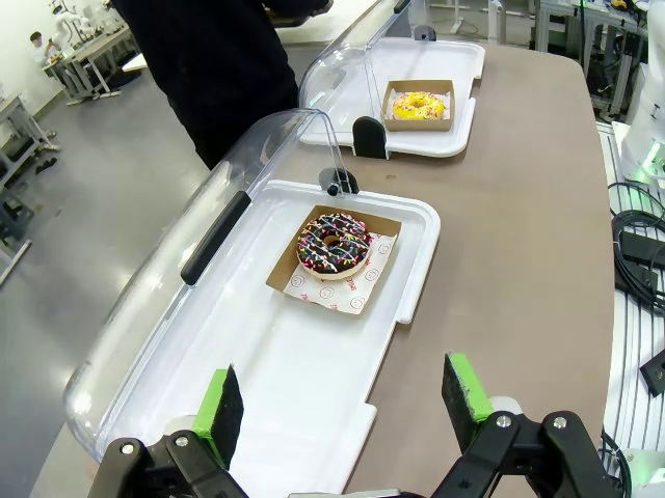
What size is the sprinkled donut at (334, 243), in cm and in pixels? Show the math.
Real size ≈ 9.0 cm
Edge pixels: (303, 231), (364, 261)
Size in the image = √((364 − 303)² + (261 − 231)²) = 68 px
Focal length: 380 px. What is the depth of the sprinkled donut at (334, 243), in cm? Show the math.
Distance from the camera = focal length × real size / size in the image = 380 × 9.0 / 68 = 50.3 cm
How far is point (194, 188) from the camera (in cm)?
210.2
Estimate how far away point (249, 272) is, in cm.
51.2
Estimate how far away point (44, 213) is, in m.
2.453
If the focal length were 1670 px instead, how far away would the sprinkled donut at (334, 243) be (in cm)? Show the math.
Distance from the camera = focal length × real size / size in the image = 1670 × 9.0 / 68 = 221.0 cm
